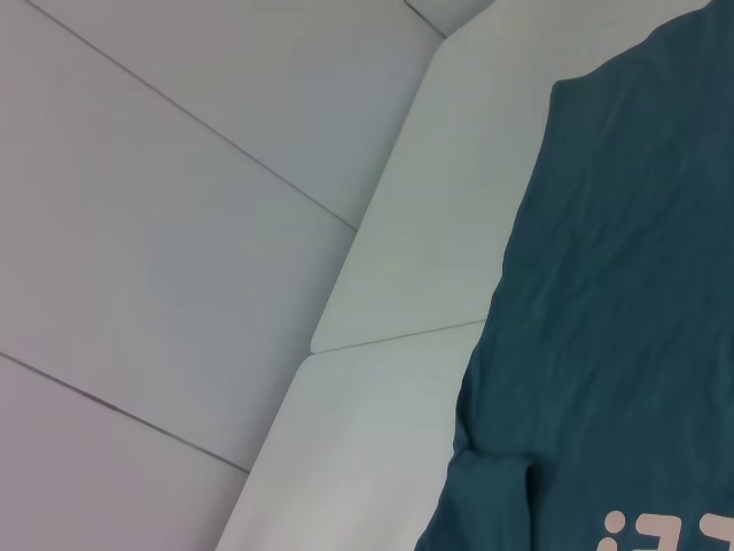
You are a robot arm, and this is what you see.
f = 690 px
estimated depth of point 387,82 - 43.6 inches
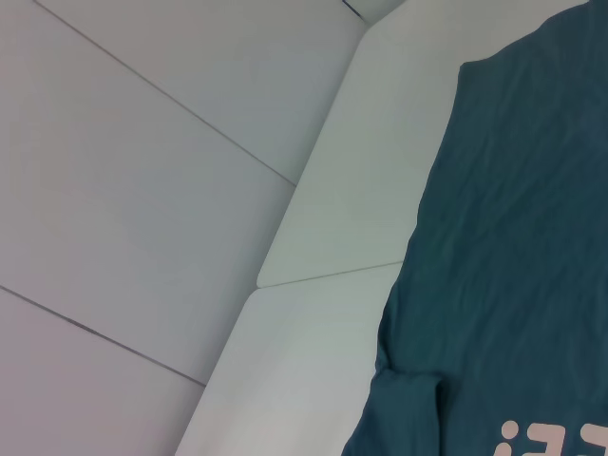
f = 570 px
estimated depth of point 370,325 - 24.5 inches
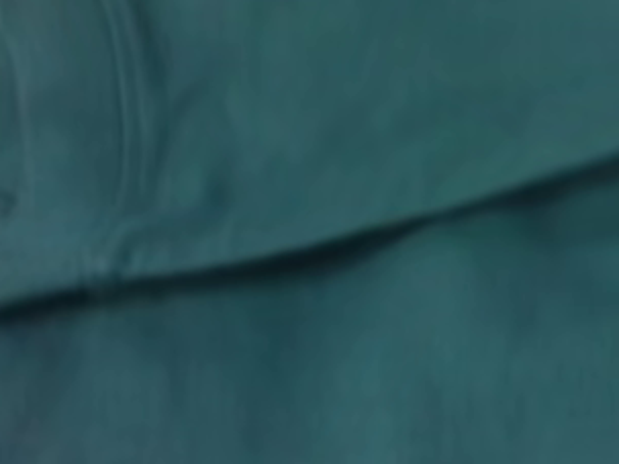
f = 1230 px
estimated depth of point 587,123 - 9.8 inches
